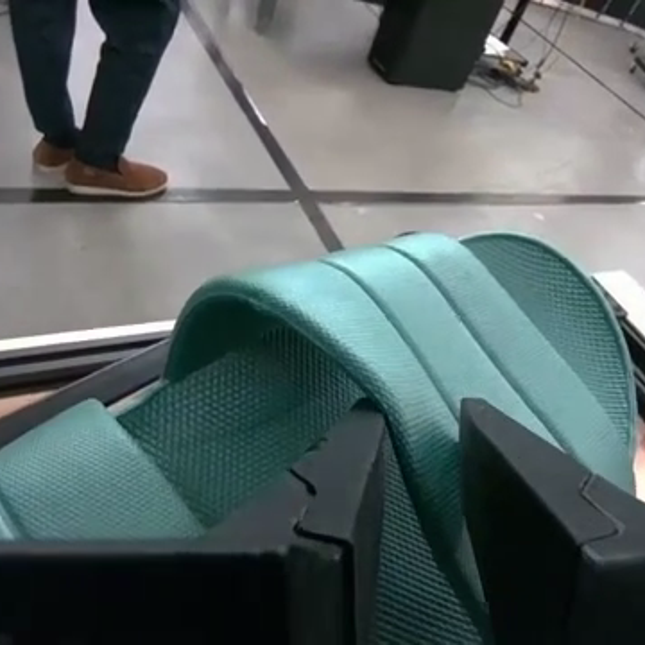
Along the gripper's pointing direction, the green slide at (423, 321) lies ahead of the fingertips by 19 mm.
